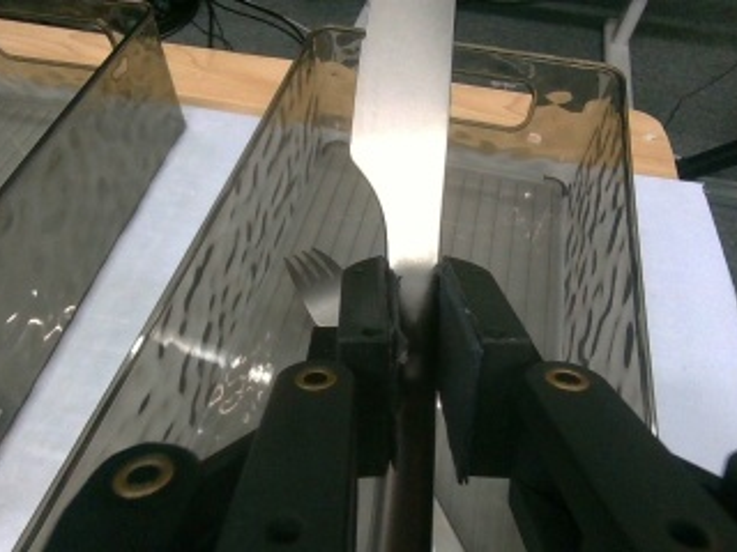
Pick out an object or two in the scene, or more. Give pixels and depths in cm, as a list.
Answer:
- silver table knife (404, 113): 9.7 cm
- fork (321, 286): 24.0 cm

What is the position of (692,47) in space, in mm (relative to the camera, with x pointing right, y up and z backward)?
(985, 698, -1521)

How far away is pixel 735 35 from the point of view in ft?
5.137

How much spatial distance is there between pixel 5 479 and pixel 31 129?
0.721 ft

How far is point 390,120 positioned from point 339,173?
8.07 inches

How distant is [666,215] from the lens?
0.292 m

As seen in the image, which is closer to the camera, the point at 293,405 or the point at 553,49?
the point at 293,405

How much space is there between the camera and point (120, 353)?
0.231m

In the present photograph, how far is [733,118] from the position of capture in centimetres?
133.6

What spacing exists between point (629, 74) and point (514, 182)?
1.376 meters

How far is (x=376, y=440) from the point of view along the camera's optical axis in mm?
79

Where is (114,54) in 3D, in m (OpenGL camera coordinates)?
(-0.122, 0.106, -0.236)

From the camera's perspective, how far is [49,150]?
7.97 inches

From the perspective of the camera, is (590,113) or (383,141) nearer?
(383,141)

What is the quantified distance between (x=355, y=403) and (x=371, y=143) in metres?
0.052

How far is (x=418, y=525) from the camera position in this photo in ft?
0.280

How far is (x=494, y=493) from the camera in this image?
0.200 m

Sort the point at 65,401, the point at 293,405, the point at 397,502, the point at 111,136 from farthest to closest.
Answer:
the point at 111,136
the point at 65,401
the point at 397,502
the point at 293,405
